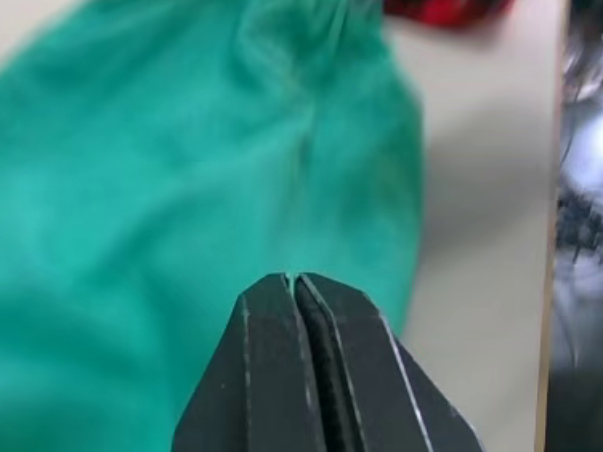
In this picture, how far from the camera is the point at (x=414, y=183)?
29.5 cm
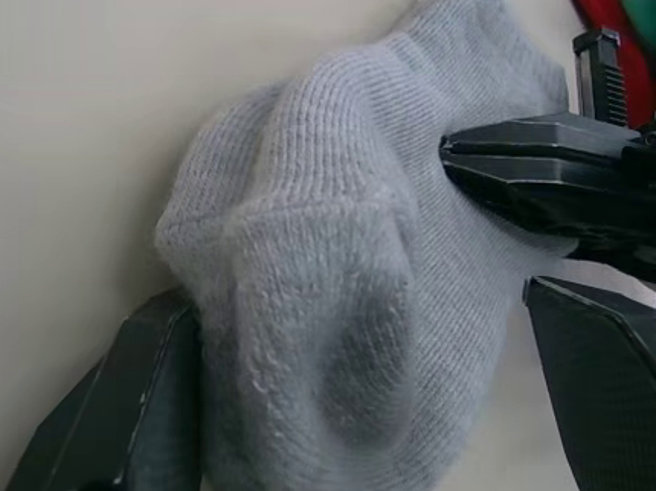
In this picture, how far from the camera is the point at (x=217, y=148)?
9.5 cm
